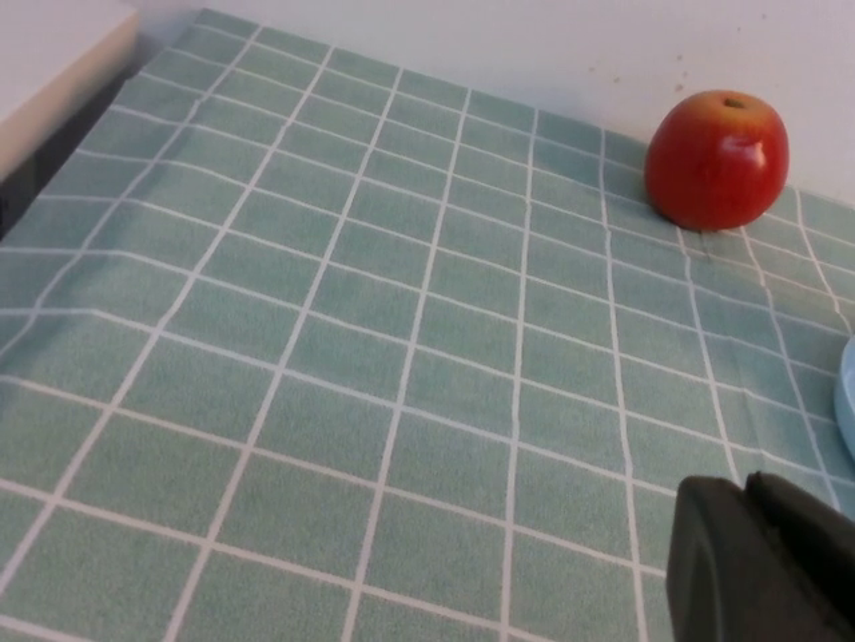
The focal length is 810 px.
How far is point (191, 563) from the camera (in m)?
0.24
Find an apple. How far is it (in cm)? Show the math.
Position in the image: (716, 163)
Opposite edges: (716, 90), (716, 229)
Span in pixels = 229 - 90 = 139 px
Physical span ~ 7.9 cm
Depth = focal length * physical span / span in pixels = 810 * 7.9 / 139 = 46.0 cm
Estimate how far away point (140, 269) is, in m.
0.33
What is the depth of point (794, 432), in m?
0.37
